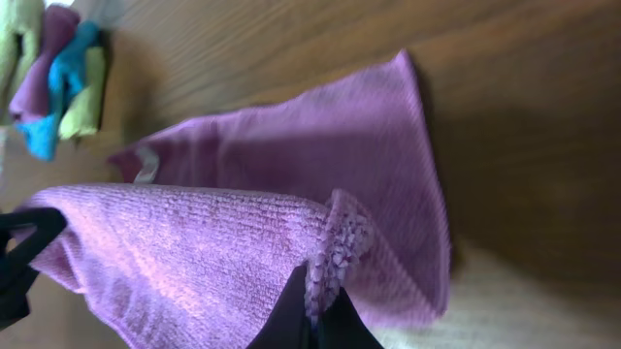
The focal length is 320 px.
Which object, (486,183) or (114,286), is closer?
(486,183)

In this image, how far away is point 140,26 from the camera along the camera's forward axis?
1.124 ft

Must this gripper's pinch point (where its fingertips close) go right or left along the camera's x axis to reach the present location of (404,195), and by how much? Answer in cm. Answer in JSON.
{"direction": "right", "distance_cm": 4.4}

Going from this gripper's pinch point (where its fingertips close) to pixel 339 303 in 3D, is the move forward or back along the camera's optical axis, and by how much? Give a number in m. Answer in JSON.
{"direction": "back", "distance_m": 0.027}

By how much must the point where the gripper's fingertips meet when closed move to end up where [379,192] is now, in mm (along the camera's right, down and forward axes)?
(34, -26, 54)

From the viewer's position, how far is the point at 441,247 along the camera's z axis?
0.13 metres

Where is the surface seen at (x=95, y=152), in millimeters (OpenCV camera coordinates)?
(-260, -25, 383)

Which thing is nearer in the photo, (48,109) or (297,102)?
(297,102)

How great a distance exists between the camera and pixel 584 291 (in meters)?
0.10

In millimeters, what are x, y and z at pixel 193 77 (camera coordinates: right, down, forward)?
(-95, -81, 263)

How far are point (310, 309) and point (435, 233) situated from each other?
84 mm

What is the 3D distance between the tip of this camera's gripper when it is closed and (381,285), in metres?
0.05

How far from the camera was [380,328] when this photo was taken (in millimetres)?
141

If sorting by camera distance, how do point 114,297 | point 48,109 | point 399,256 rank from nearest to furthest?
point 399,256, point 114,297, point 48,109

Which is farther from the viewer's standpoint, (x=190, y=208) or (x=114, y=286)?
(x=114, y=286)

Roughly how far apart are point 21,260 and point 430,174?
0.25 meters

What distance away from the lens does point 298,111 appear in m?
0.18

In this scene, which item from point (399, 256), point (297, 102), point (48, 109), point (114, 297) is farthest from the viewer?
point (48, 109)

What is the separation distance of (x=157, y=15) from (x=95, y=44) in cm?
15.1

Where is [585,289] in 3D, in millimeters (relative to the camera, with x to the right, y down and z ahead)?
(91, 38, 102)

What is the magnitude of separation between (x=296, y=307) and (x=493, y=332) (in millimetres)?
92

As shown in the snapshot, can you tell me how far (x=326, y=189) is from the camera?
0.17m

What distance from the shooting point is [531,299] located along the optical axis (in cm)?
11.0

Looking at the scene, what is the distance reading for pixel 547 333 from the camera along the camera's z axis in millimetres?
107

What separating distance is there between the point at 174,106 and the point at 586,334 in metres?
0.29

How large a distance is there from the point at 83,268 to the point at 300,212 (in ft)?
0.66

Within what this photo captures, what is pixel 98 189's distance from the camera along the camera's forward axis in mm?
195
